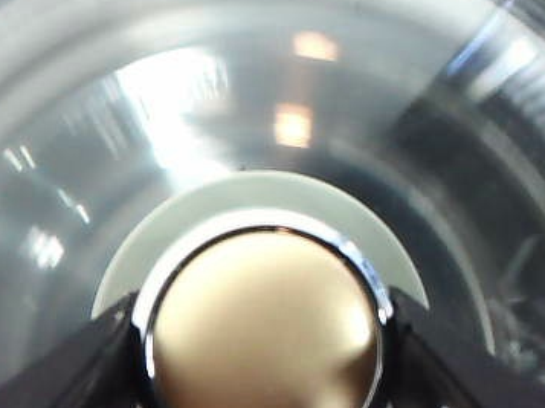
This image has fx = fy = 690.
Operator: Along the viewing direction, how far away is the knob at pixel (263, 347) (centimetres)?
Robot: 10.9
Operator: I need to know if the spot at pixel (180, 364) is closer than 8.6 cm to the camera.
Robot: no
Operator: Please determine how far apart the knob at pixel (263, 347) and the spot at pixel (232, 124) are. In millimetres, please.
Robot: 88
